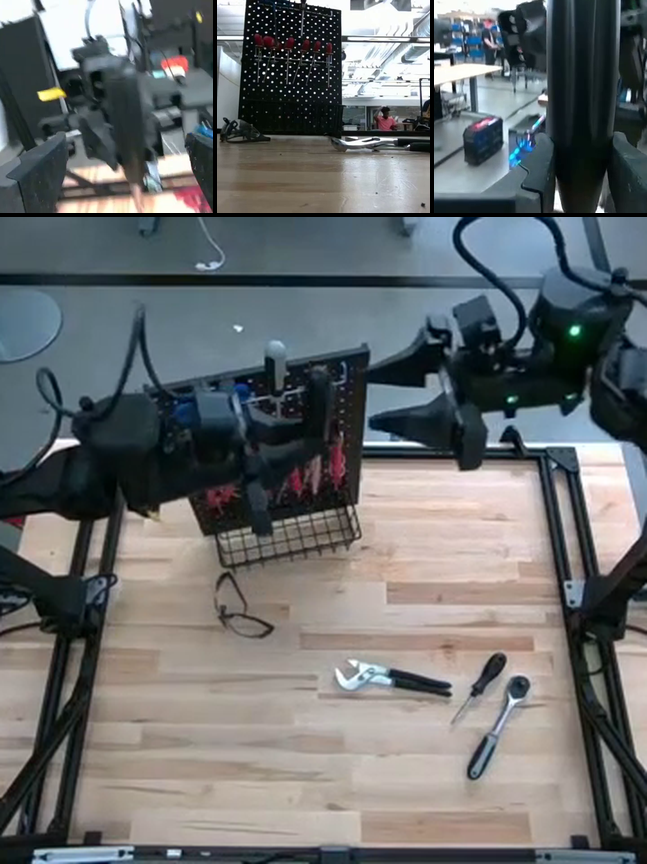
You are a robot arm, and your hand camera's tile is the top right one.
Compute the depth of the black-handled screwdriver at (x=582, y=82) in camera coordinates. Tell me briefly.
I'd estimate 74 millimetres.
What's the depth of the point at (x=488, y=129) in this frame? Tell me briefly.
The camera is 2553 millimetres from the point at (x=488, y=129).
Please tell me the depth of the point at (x=554, y=13) as seen from the camera. Tell me briefly.
That's 75 millimetres.
